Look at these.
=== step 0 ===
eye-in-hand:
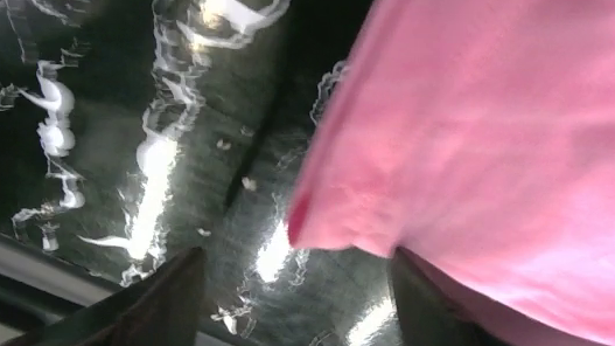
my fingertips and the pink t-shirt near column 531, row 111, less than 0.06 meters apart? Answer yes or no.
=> No.
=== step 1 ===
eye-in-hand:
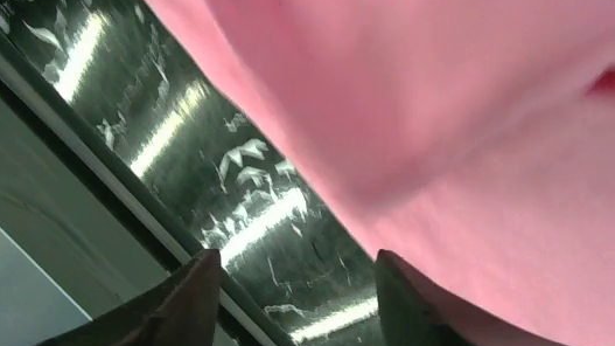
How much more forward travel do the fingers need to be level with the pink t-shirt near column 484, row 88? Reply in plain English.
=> Still 0.044 meters.
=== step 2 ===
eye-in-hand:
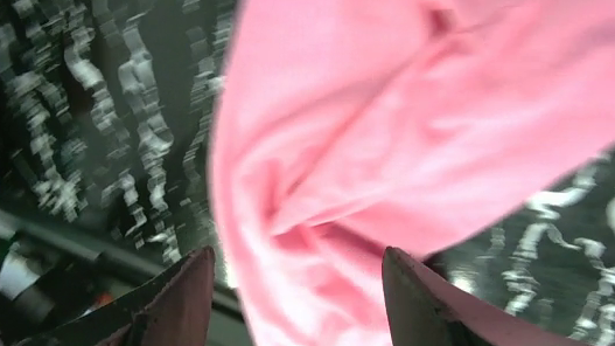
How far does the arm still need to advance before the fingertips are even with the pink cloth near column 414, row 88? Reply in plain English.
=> Approx. 0.112 meters.
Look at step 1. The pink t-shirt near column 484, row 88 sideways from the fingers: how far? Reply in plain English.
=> 0.063 meters to the right, roughly.
